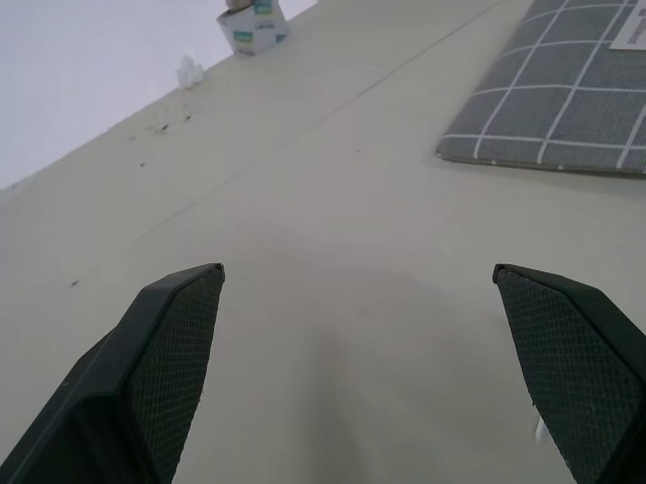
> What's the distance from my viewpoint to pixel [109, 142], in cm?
55.2cm
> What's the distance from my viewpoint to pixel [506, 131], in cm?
20.8cm
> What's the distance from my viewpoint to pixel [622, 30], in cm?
21.5cm
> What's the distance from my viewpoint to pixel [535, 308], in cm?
8.3cm
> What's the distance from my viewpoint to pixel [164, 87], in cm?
60.6cm
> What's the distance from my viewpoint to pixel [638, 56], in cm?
19.9cm
